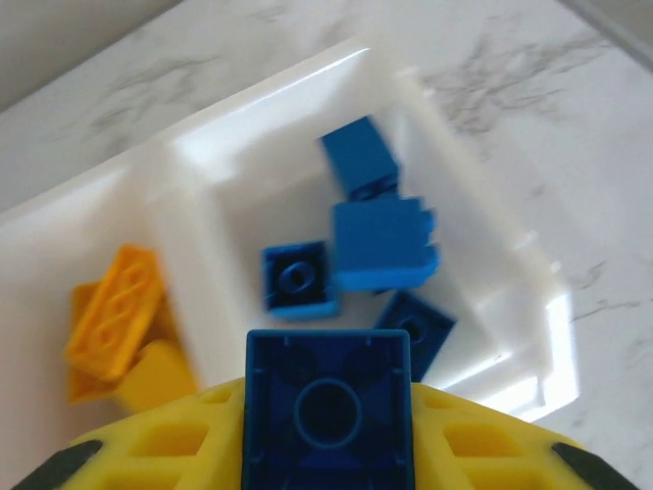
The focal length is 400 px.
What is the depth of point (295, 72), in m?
0.182
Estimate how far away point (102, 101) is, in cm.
30.5
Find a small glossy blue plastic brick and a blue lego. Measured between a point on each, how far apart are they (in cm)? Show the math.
Small glossy blue plastic brick: pixel (300, 293), depth ~ 18.7 cm
Blue lego: pixel (330, 419), depth ~ 7.6 cm
Gap in the image plane ~ 1.7 cm
Depth gap = 18.7 - 7.6 = 11.1 cm
Straight-line distance = sqrt(gap in the image plane**2 + depth gap**2) = sqrt(1.7**2 + 11.1**2) = 11.2 cm
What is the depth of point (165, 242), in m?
0.166
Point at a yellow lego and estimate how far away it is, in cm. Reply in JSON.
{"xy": [103, 346], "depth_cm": 19.8}
